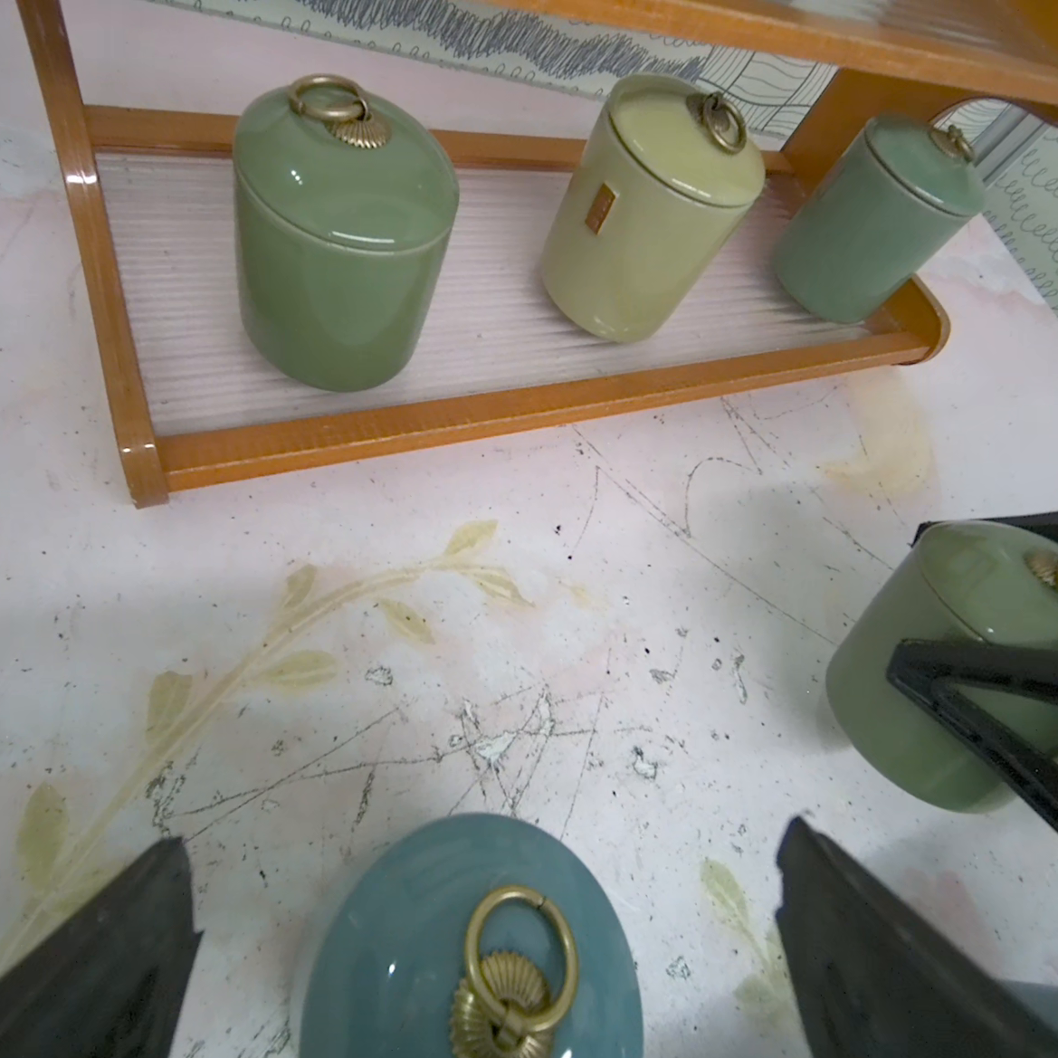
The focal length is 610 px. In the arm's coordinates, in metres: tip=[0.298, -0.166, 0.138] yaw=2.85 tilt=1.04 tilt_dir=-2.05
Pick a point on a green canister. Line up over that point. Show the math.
Green canister: at (897, 197)
Spot straight below the gripper: (432, 886)
Error right in the picture ≈ 0.243 m
Error up in the picture ≈ 0.312 m
Picture right, in the arm's axes = (cos(yaw), sin(yaw)) = (cos(2.85), sin(2.85)) = (-0.958, 0.287)
Picture up, in the arm's axes = (-sin(yaw), cos(yaw)) = (-0.287, -0.958)
Move = error right × picture right + error up × picture up = 0.243 × (-0.958, 0.287) + 0.312 × (-0.287, -0.958) = (-0.322, -0.229) m
New position = tip + move = (0.298, -0.166) + (-0.322, -0.229) = (-0.024, -0.395) m
Distance to move = √((-0.322)² + (-0.229)²) = 0.395 m
Already lined up (within 0.02 m)? 0.395 ≥ 0.02, so no
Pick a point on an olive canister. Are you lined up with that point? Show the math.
Olive canister: at (348, 190)
Spot straight below the gripper: (432, 886)
Error right in the picture ≈ -0.041 m
Error up in the picture ≈ 0.177 m
Picture right, in the arm's axes = (cos(yaw), sin(yaw)) = (cos(2.85), sin(2.85)) = (-0.958, 0.287)
Picture up, in the arm's axes = (-sin(yaw), cos(yaw)) = (-0.287, -0.958)
Move = error right × picture right + error up × picture up = -0.041 × (-0.958, 0.287) + 0.177 × (-0.287, -0.958) = (-0.012, -0.181) m
New position = tip + move = (0.298, -0.166) + (-0.012, -0.181) = (0.286, -0.347) m
Distance to move = √((-0.012)² + (-0.181)²) = 0.181 m
Lined up (within 0.02 m)? 0.181 ≥ 0.02, so no
